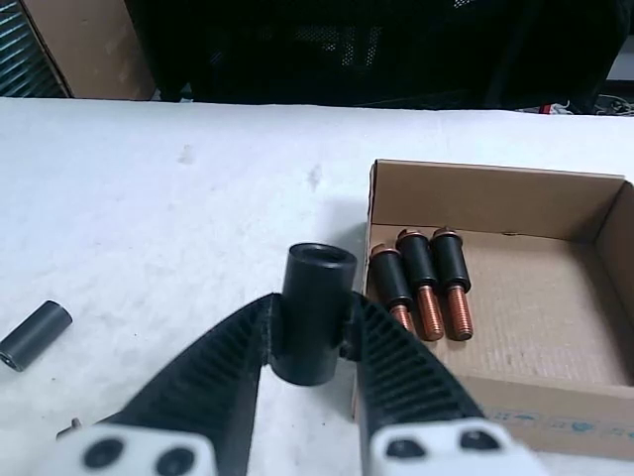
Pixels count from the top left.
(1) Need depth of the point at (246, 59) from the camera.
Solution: I'd say 574 millimeters.
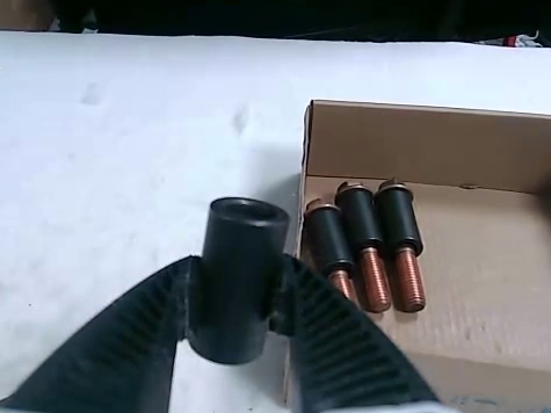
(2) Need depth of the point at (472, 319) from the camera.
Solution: I'd say 238 millimeters.
